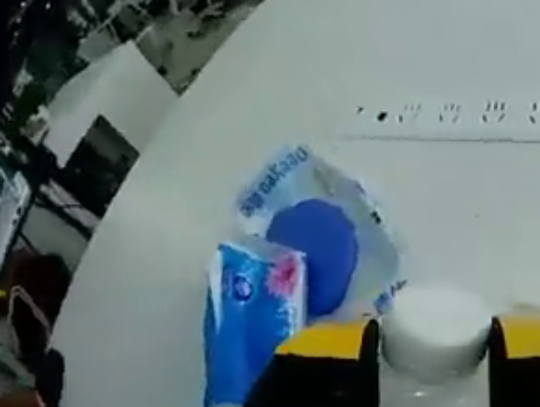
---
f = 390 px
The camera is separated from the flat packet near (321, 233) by 12.8 inches.
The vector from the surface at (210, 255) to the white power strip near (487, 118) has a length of 12.4 inches.
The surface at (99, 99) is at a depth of 72.0 inches.
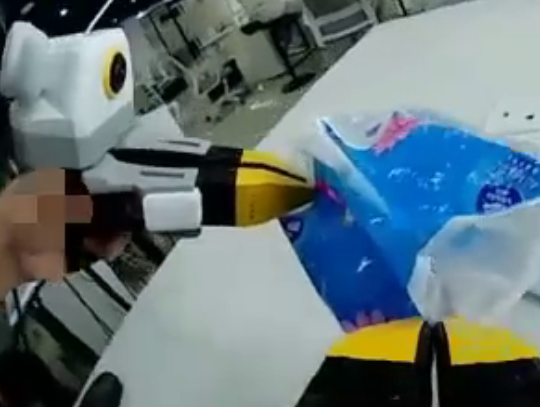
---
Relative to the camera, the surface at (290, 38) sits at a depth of 139.3 inches.
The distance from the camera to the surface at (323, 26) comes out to 106.6 inches.
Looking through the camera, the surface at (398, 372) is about 3.2 inches away.
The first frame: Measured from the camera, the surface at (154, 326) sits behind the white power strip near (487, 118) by 5.4 inches.
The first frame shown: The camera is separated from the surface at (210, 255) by 17.0 inches.
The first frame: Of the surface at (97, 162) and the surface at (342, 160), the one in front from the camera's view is the surface at (342, 160).
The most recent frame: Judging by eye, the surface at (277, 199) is 8.3 inches from the camera.
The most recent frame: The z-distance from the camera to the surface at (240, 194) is 8.0 inches.
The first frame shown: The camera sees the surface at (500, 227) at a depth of 9.5 inches.
